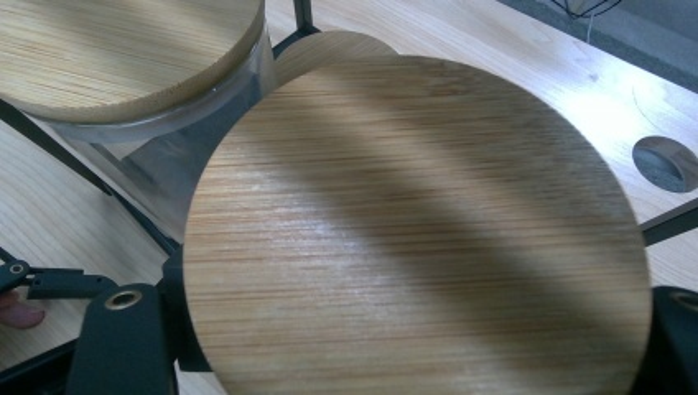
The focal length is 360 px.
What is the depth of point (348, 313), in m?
0.058
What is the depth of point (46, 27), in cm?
8.3
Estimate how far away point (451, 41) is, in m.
0.320
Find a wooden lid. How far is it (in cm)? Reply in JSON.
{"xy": [415, 262], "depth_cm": 6.0}
